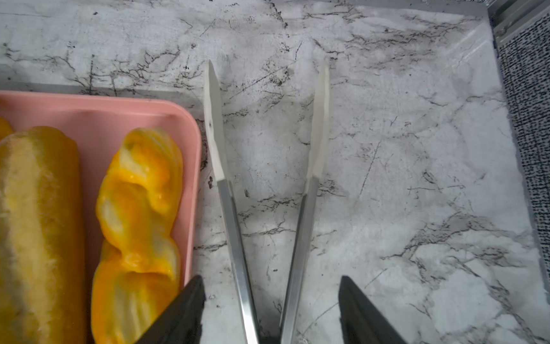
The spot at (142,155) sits 14.4cm from the camera.
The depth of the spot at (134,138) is 14.5cm.
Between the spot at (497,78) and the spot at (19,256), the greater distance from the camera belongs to the spot at (497,78).
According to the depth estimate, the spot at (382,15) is 21.9cm from the camera.
